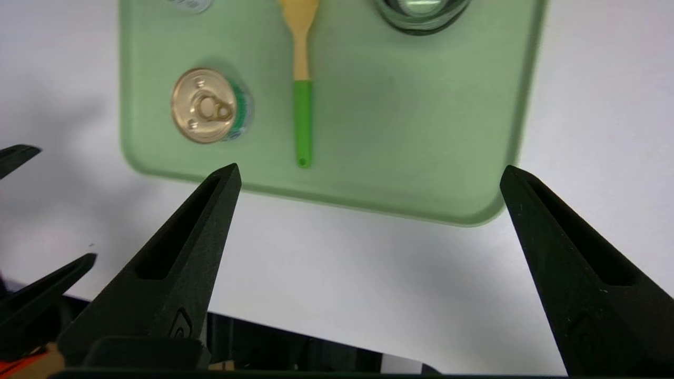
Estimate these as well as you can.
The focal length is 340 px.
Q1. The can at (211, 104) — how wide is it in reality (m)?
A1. 0.072 m

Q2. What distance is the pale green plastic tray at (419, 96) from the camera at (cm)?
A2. 28.6 cm

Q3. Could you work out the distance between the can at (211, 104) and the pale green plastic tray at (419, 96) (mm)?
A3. 179 mm

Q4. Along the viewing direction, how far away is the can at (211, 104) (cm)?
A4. 29.8 cm

